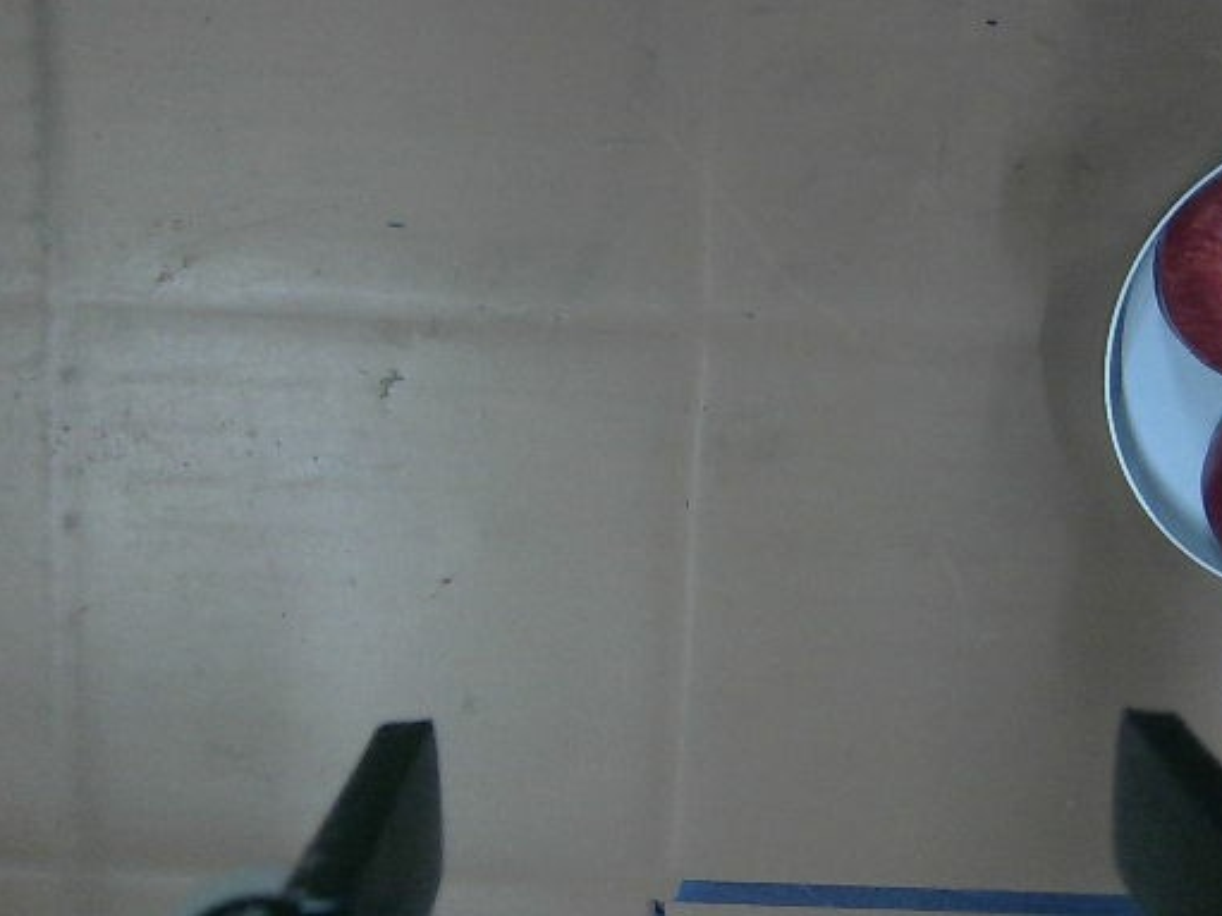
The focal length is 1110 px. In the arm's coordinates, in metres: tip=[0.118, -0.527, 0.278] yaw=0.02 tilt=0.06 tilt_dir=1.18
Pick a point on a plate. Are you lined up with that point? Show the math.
Plate: pixel (1165, 400)
Going straight down, the gripper lands at: (709, 456)
Offset right in the image ≈ 0.175 m
Offset up in the image ≈ 0.018 m
Image right, in the arm's axes = (cos(yaw), sin(yaw)) = (cos(0.02), sin(0.02)) = (1.000, 0.020)
Image up, in the arm's axes = (-sin(yaw), cos(yaw)) = (-0.020, 1.000)
Move = offset right × image right + offset up × image up = 0.175 × (1.000, 0.020) + 0.018 × (-0.020, 1.000) = (0.175, 0.021) m
Goal = tip + move = (0.118, -0.527) + (0.175, 0.021) = (0.293, -0.506) m
Length of the move = √(0.175² + 0.021²) = 0.176 m
Lined up (within 0.02 m)? 0.176 ≥ 0.02, so no
